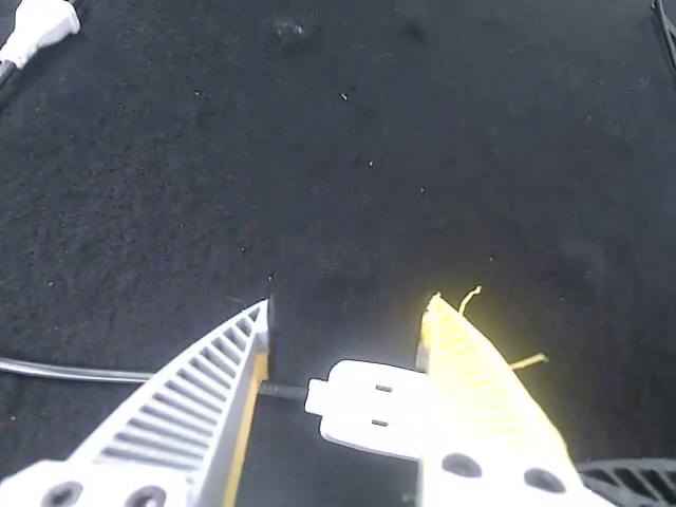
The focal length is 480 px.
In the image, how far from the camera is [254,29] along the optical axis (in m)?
0.26

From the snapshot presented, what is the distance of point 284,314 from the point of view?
0.636ft

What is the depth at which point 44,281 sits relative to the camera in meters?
0.18

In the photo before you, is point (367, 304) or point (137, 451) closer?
point (137, 451)

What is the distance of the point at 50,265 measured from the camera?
0.605 ft

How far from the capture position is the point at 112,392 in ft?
0.56

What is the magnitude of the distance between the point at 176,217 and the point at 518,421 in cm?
15.8

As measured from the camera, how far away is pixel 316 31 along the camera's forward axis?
0.26 meters

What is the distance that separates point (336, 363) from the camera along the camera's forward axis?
0.622 ft

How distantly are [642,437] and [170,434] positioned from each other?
20.3 centimetres

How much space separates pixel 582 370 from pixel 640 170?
0.13 metres

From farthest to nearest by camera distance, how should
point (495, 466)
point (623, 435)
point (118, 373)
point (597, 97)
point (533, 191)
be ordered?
point (597, 97), point (533, 191), point (623, 435), point (118, 373), point (495, 466)

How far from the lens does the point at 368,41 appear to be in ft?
0.87

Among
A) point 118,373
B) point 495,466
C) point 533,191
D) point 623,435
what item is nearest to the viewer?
point 495,466

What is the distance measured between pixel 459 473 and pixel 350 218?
0.15 m

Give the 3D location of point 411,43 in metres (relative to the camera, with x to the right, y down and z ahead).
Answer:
(0.048, -0.114, 0.272)

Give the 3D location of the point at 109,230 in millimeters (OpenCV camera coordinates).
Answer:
(-87, -6, 194)

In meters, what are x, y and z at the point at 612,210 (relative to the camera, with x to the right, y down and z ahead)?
(0.147, -0.019, 0.249)

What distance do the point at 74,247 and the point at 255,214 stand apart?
0.07 meters

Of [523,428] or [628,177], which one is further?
[628,177]

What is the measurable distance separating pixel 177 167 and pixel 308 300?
8.2 centimetres

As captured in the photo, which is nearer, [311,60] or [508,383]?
[508,383]

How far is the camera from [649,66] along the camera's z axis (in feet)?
0.99
